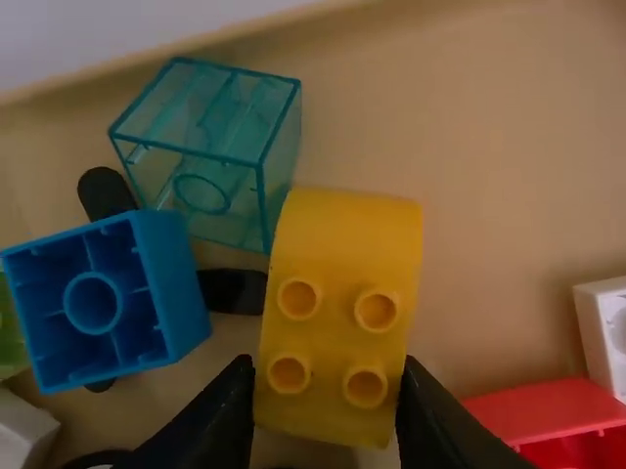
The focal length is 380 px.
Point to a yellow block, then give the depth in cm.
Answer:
(342, 235), 8.2 cm

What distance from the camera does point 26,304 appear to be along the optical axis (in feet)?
0.26

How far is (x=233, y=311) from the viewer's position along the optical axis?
3.88 inches

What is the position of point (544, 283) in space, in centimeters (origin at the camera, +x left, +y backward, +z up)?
(-5.6, -9.5, -1.1)

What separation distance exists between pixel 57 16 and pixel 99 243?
0.245ft

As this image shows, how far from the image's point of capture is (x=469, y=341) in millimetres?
98

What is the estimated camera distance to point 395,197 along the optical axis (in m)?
0.10

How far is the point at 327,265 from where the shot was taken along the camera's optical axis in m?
0.08

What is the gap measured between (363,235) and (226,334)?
0.161 feet

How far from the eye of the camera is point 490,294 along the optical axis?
0.10 meters

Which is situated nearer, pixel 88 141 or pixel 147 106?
pixel 147 106

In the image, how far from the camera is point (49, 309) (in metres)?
0.08

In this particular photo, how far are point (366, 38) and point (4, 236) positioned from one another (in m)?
0.12

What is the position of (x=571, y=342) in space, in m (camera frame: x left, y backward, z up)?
(-0.063, -0.095, -0.026)

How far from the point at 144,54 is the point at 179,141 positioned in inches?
1.28

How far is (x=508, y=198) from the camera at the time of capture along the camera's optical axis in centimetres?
9.5
